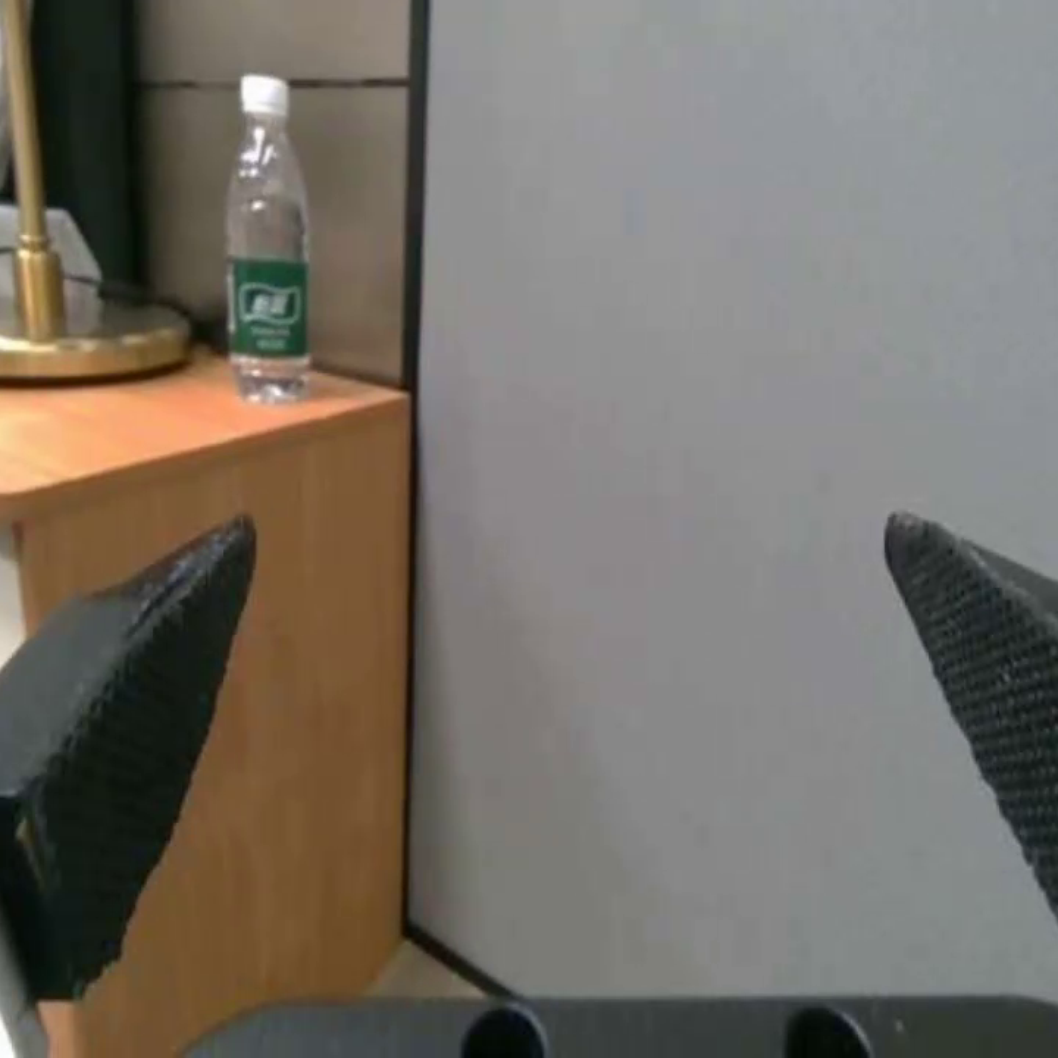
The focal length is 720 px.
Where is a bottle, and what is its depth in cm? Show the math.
Pixel: (268, 210)
Edges: (226, 239), (307, 239)
Span in pixels = 307 - 226 = 81 px
Real span: about 6.0 cm
Depth = focal length * real span / span in pixels = 720 * 6.0 / 81 = 53.3 cm
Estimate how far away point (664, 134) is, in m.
0.475
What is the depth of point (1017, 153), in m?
0.373
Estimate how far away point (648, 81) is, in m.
0.474
